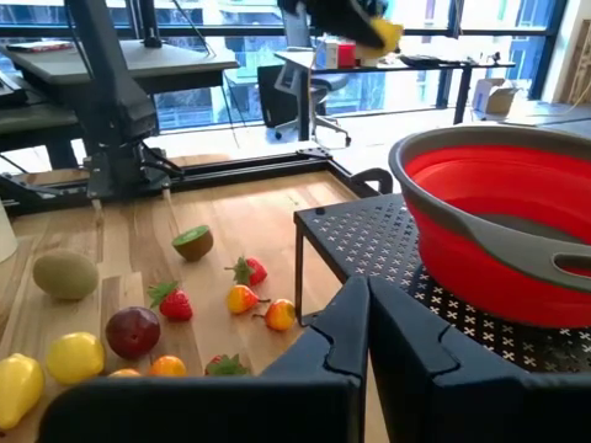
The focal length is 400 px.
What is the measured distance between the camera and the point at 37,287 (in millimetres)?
500

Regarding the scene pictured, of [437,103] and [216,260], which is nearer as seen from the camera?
[216,260]

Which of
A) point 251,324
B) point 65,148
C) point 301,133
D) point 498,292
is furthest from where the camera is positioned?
point 301,133

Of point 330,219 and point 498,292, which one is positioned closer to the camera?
point 498,292

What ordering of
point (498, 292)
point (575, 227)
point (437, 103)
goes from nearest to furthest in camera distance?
point (498, 292)
point (575, 227)
point (437, 103)

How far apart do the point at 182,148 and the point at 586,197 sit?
3234 mm

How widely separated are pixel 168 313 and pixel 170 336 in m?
0.026

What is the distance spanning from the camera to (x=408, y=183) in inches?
8.82

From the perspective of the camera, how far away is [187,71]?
3.455 ft

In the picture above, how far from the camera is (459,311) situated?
0.808ft

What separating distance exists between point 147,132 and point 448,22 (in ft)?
12.915

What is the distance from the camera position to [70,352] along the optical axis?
362 millimetres

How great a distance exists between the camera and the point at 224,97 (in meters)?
3.630

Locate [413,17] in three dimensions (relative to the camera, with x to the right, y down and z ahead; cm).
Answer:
(110.3, -191.0, 363.9)

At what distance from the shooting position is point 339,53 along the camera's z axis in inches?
90.96

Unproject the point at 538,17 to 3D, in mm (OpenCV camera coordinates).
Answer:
(2694, -2265, 4159)

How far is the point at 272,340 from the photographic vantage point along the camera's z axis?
0.412 m

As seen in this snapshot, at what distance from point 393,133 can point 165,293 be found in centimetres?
363.8

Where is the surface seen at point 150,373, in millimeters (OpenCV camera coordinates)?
(-123, 130, 354)

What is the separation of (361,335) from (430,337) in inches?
0.47

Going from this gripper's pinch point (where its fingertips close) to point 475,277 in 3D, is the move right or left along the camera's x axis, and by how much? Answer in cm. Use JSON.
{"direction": "right", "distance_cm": 8.2}

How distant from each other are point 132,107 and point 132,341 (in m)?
0.405

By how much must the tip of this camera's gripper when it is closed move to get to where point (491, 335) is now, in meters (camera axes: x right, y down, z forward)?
(0.096, 0.050, 0.121)

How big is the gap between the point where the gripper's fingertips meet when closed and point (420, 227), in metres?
0.156

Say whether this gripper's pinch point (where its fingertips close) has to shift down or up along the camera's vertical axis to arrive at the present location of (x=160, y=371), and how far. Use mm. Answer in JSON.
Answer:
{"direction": "down", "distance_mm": 109}

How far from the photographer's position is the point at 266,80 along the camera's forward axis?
135.88 inches

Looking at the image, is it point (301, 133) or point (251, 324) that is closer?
point (251, 324)
